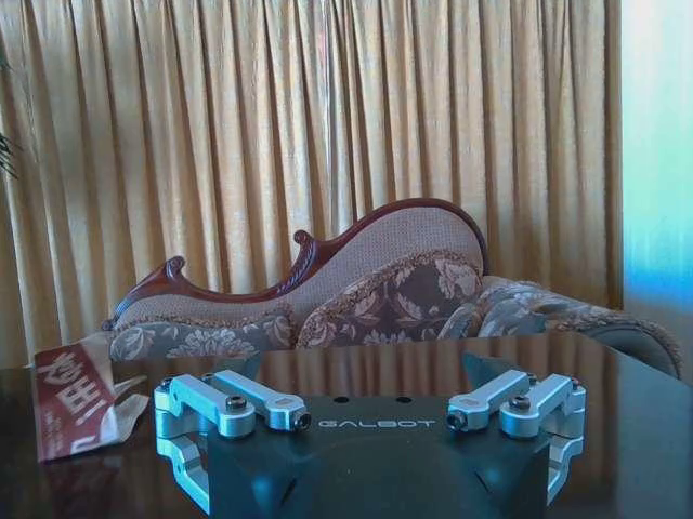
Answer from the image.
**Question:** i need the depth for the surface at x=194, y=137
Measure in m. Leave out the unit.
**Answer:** 2.32

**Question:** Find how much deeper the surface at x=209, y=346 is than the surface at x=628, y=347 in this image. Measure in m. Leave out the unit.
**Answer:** 0.58

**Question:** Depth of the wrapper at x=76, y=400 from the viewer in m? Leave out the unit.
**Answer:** 0.43

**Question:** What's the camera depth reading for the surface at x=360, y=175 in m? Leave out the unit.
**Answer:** 2.39

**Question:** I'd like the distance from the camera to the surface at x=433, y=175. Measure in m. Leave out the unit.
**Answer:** 2.42

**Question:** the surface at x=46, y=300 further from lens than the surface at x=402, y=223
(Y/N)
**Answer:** Y

